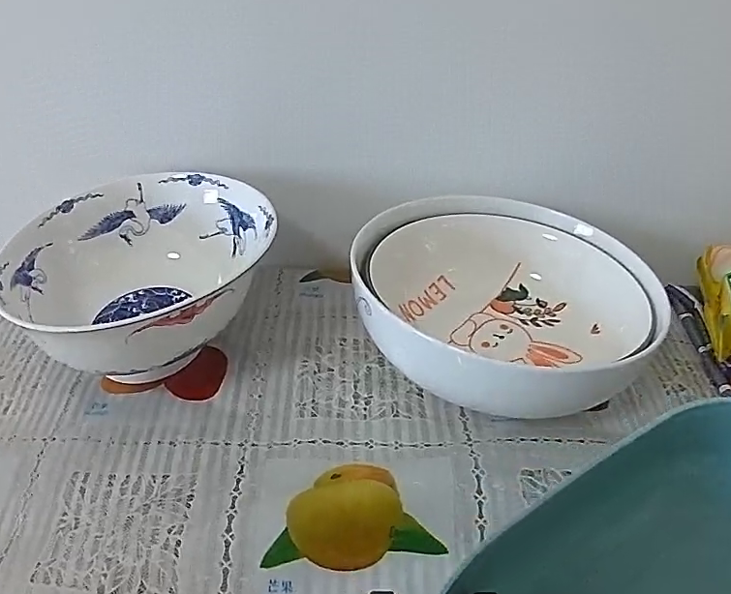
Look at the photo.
How distant is the point at (x=581, y=135) from the point at (x=676, y=72) in inches? Format: JSON
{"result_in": 3.8}

Is the point at (x=174, y=51) further away from the camera than the point at (x=635, y=177)? Format: JSON
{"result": false}

Depth reading at the point at (x=201, y=18) in inches? Format: JSON
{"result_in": 14.8}

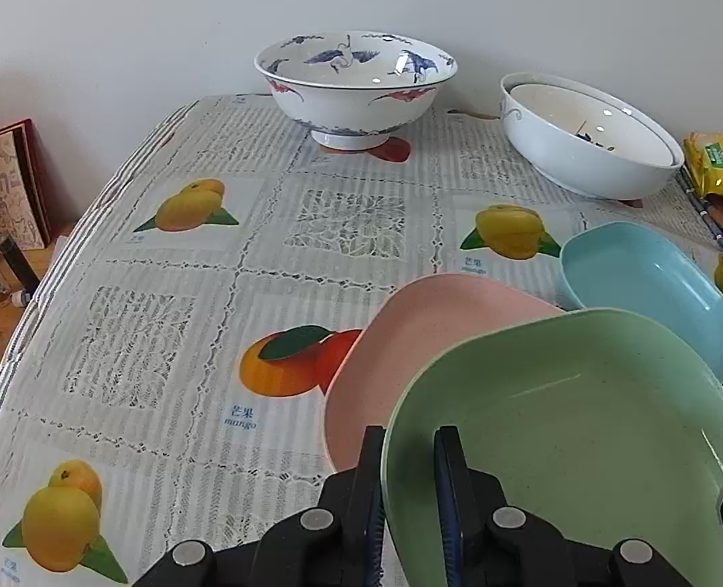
How distant is the point at (x=251, y=15) from the point at (x=172, y=438) in inches? Format: JSON
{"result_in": 17.5}

Is the point at (x=251, y=15) further away from the camera than the point at (x=448, y=437)? Format: JSON
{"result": true}

Depth reading at the point at (x=172, y=438) in inches? Format: JSON
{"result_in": 7.4}

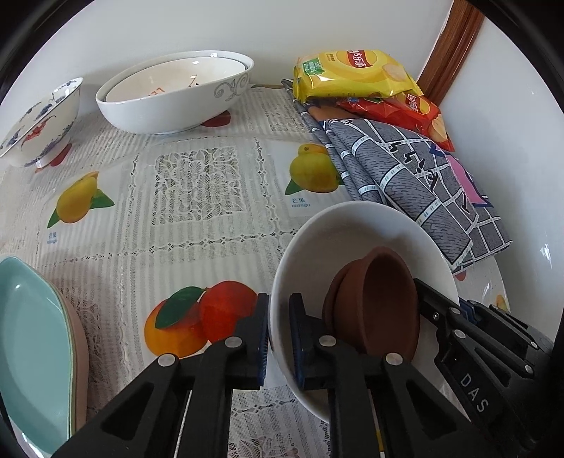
How distant is the point at (x=426, y=337) from the point at (x=382, y=115) in inches? Format: JSON
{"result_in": 11.9}

Is the point at (x=334, y=265) further away from the camera than the point at (x=347, y=171)? Format: JSON
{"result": false}

Depth reading at the point at (x=382, y=115) in inches? Format: JSON
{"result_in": 10.2}

